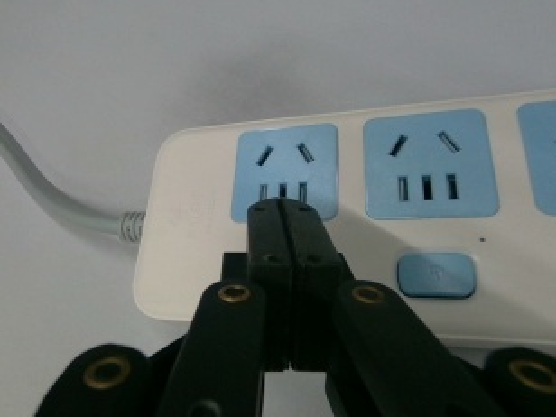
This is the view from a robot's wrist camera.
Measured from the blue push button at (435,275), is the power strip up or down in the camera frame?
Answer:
Up.
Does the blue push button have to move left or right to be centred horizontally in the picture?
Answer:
Left.
